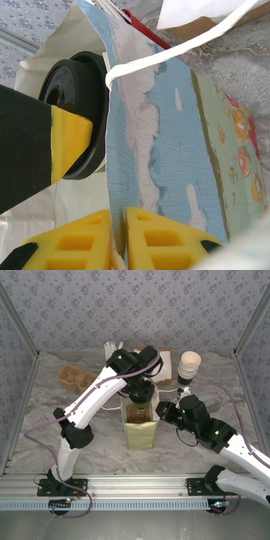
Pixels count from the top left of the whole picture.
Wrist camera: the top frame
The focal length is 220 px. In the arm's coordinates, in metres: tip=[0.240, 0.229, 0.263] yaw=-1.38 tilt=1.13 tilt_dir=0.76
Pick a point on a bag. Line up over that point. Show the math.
Bag: pixel (172, 141)
Where the gripper would land: (119, 218)
Error right in the image ≈ -0.005 m (as if seen from straight overhead; perspective puts the point's pixel right of the landing spot)
Error up in the image ≈ 0.051 m
Image right, in the arm's axes = (cos(yaw), sin(yaw)) = (cos(-1.38), sin(-1.38)) = (0.190, -0.982)
Image up, in the arm's axes = (-sin(yaw), cos(yaw)) = (0.982, 0.190)
Move = error right · image right + error up · image up = -0.005 · (0.190, -0.982) + 0.051 · (0.982, 0.190) = (0.049, 0.015) m
Target = tip + move = (0.240, 0.229) + (0.049, 0.015) = (0.289, 0.244) m
Length of the move = √(0.049² + 0.015²) = 0.051 m
Lined up already (within 0.02 m)? 0.051 ≥ 0.02, so no
